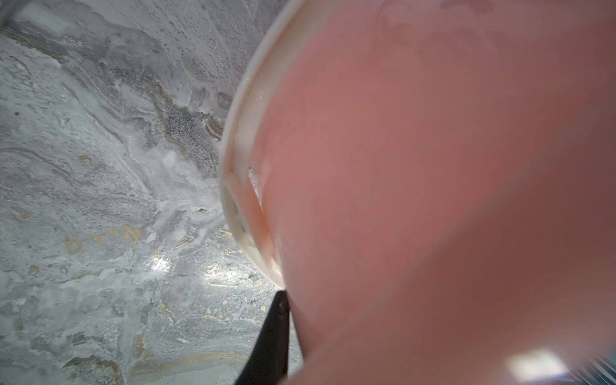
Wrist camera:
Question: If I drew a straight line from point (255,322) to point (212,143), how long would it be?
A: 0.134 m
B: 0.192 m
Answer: B

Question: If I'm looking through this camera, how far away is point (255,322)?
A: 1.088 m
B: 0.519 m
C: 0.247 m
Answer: C

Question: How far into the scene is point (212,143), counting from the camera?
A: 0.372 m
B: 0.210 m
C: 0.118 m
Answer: B

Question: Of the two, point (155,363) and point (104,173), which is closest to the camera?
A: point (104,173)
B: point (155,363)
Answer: A

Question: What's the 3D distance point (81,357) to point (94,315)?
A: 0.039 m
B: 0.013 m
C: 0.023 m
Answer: A

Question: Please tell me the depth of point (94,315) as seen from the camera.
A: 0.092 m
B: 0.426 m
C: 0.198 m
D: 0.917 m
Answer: C

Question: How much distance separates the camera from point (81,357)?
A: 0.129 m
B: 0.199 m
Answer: B

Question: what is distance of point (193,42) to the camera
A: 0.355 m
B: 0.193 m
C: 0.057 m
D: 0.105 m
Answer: B

